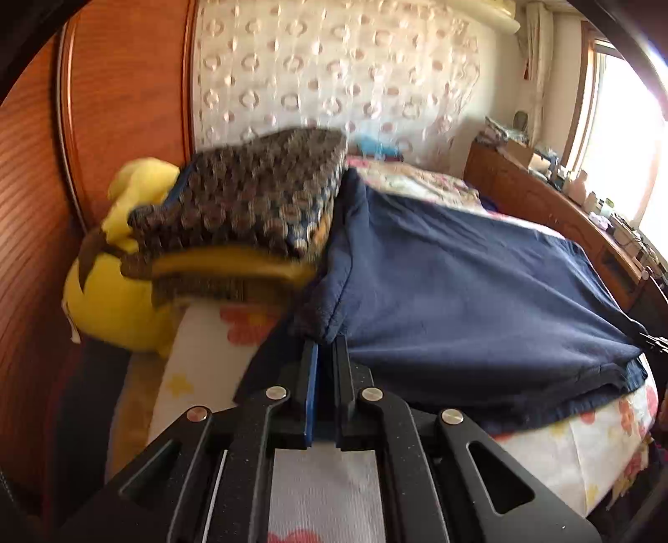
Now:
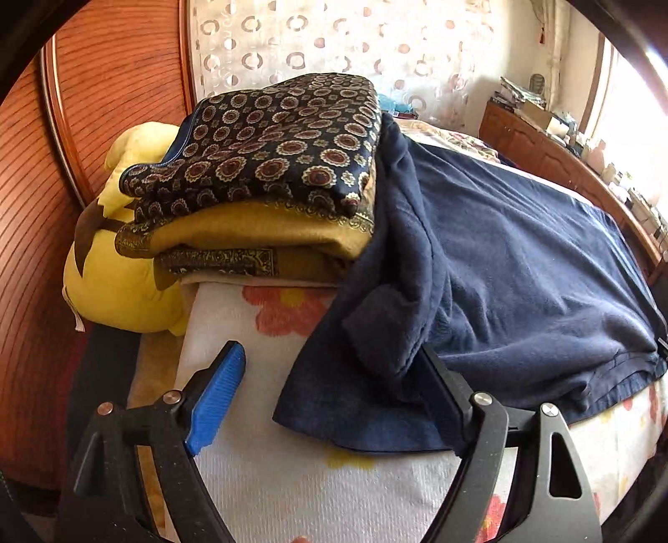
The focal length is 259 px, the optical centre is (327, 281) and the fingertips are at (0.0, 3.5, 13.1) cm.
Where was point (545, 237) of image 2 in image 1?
[494, 270]
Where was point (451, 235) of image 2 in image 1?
[394, 269]
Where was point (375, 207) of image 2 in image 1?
[325, 250]
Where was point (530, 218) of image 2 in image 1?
[479, 254]
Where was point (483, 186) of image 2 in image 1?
[437, 228]
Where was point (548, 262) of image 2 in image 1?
[496, 290]
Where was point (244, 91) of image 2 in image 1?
[231, 147]
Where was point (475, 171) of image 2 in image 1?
[435, 215]
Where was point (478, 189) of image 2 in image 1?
[429, 231]
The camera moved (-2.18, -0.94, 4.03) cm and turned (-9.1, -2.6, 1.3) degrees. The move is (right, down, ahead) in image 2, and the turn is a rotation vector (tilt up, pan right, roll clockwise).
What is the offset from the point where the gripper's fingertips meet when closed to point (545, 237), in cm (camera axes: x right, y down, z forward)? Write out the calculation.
Match in image 1: (494, 270)
Lens distortion: too large to triangulate
Depth ≈ 17.3 cm
Right of the camera ≈ 20.2 cm
Down from the camera ≈ -4.1 cm
Offset = (right, down, depth) - fingertips = (20.2, -4.1, 17.3) - (0.0, 3.5, 13.1) = (20.2, -7.6, 4.2) cm
Is that point where the fingertips would close? no
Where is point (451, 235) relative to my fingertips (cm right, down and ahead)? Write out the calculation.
Match in image 1: (394, 269)
Lens distortion: too large to triangulate
Depth ≈ 15.9 cm
Right of the camera ≈ 8.4 cm
Down from the camera ≈ -3.1 cm
Offset = (right, down, depth) - fingertips = (8.4, -3.1, 15.9) - (0.0, 3.5, 13.1) = (8.4, -6.6, 2.8) cm
Is that point where the fingertips would close? no
